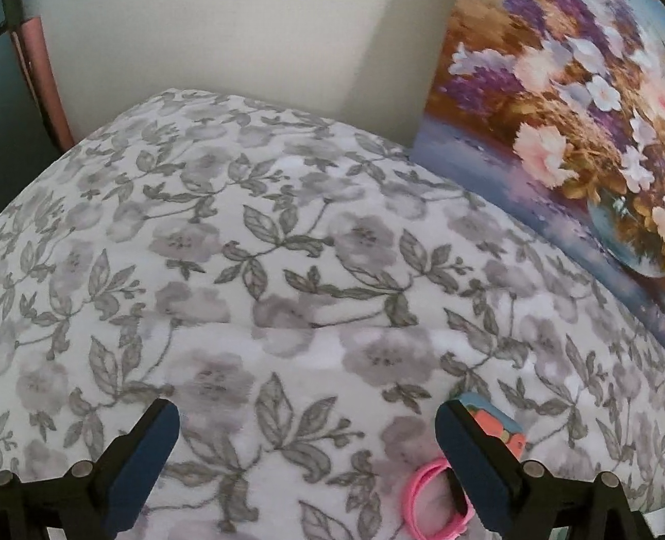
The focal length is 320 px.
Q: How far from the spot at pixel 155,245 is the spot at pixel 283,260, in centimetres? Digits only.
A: 12.7
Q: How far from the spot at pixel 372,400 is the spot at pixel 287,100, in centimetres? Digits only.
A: 47.5
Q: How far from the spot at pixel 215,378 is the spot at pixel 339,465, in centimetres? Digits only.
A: 10.6
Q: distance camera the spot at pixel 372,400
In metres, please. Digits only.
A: 0.209
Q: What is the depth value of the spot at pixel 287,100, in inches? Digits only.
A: 18.7
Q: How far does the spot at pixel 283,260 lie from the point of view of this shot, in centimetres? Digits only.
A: 27.2
